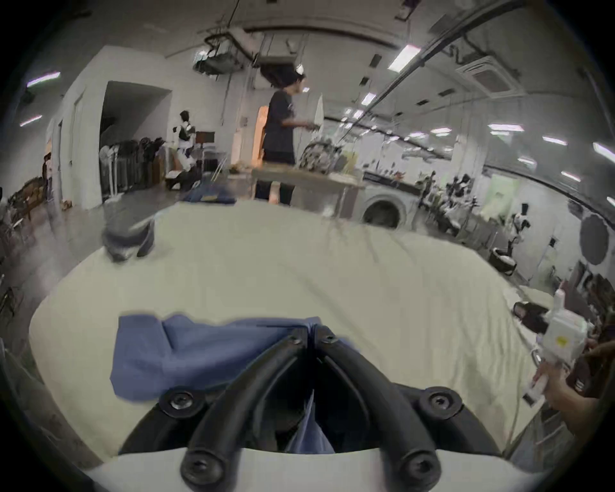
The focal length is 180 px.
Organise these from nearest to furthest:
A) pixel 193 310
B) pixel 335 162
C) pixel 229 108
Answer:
pixel 193 310
pixel 335 162
pixel 229 108

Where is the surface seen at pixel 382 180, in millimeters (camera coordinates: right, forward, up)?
(616, 1355, 544)

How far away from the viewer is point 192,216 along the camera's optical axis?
0.657m

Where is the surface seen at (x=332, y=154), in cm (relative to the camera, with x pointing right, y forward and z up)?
(19.1, 130.2, 71.4)

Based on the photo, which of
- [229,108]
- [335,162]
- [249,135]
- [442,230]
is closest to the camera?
[335,162]

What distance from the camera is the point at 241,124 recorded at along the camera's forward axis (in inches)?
190.25

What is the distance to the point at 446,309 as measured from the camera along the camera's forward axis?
44.9cm

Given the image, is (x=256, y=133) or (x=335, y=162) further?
(x=256, y=133)

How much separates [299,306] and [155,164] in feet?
15.648

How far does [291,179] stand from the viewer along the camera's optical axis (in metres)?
1.248

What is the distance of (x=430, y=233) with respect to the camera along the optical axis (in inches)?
137.28

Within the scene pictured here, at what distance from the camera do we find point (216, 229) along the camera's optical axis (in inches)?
23.78

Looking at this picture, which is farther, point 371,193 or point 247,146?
point 247,146

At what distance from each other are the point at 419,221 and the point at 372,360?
495.4cm

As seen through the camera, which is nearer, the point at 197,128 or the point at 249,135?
the point at 197,128

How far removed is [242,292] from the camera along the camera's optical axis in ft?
1.272

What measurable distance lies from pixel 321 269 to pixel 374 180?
114.4cm

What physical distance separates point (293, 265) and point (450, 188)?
559.6cm

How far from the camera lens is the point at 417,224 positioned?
3875 mm

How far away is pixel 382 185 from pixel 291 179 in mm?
740

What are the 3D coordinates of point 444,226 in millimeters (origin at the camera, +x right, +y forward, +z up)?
(3230, 3535, 462)

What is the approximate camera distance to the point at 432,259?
0.747m

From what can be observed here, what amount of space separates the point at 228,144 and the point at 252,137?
3.209 ft
